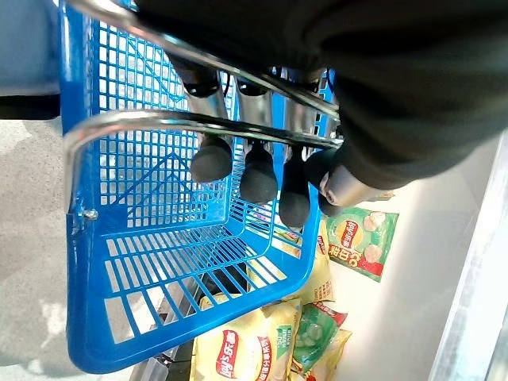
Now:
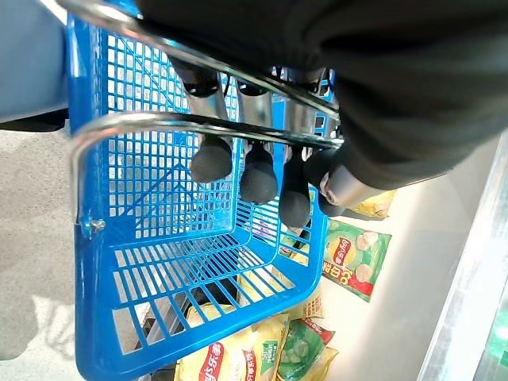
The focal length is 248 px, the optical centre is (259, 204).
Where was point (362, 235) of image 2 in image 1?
[369, 216]
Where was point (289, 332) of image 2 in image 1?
[302, 316]
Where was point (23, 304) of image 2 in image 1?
[35, 306]
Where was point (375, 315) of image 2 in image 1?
[386, 294]
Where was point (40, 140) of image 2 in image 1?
[37, 141]
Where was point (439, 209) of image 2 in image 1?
[447, 184]
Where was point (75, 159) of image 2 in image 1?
moved
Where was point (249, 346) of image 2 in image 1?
[263, 332]
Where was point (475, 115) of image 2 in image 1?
on the gripper
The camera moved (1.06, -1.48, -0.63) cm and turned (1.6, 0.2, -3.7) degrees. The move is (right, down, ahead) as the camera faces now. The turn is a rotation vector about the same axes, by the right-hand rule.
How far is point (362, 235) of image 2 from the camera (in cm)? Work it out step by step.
Match in image 1: (369, 216)
Lens distortion: small
With the camera's turn undone = (369, 216) rotated by (-1.6, -0.2, 3.7) degrees = (367, 230)
Disparity in x = 367 - 362 = 5 px, too small to triangulate
Depth by eye: about 66.3 cm
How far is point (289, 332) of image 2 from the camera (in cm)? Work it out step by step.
Match in image 1: (302, 316)
Lens distortion: small
With the camera's turn undone = (302, 316) rotated by (-1.6, -0.2, 3.7) degrees = (294, 327)
Disparity in x = 294 - 289 = 5 px, too small to triangulate
Depth by eye: about 63.9 cm
